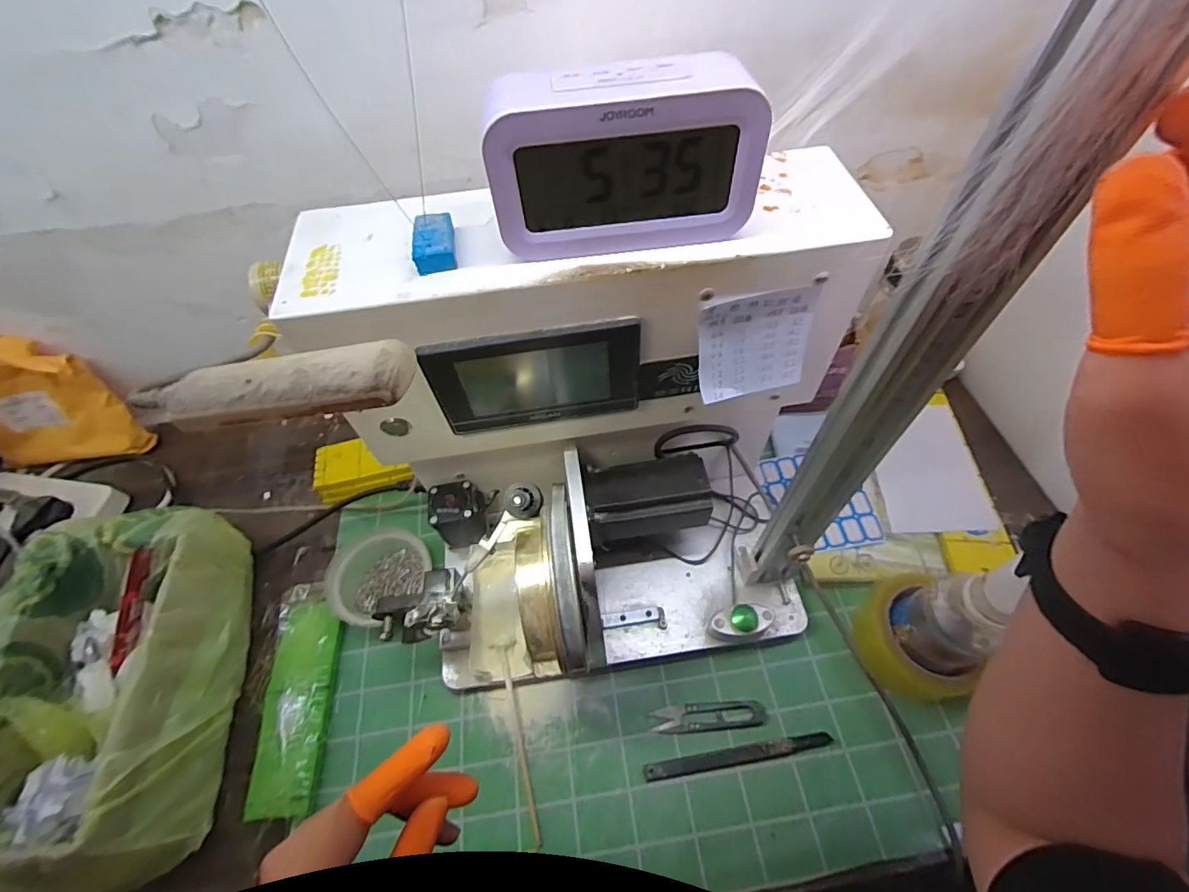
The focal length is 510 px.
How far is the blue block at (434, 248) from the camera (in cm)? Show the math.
Edge pixels: (434, 213), (434, 273)
Physical size across the line of sight ≈ 3.5 cm
Size in pixels = 273 - 213 = 60 px
Distance = focal length · physical size / size in pixels = 510 · 3.5 / 60 = 29.8 cm
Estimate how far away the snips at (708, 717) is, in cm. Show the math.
Edge pixels: (652, 728), (767, 716)
Physical size across the line of sight ≈ 10.5 cm
Size in pixels = √((767 - 652)² + (728 - 716)²) = 116 px
Distance = focal length · physical size / size in pixels = 510 · 10.5 / 116 = 46.2 cm
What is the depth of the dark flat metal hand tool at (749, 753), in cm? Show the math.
Edge pixels: (643, 773), (833, 738)
Physical size across the line of sight ≈ 16.8 cm
Size in pixels = √((833 - 643)² + (773 - 738)²) = 193 px
Distance = focal length · physical size / size in pixels = 510 · 16.8 / 193 = 44.4 cm
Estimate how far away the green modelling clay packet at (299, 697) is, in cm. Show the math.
Edge pixels: (316, 600), (277, 819)
Physical size across the line of sight ≈ 21.3 cm
Size in pixels = √((316 - 277)² + (819 - 600)²) = 222 px
Distance = focal length · physical size / size in pixels = 510 · 21.3 / 222 = 48.9 cm
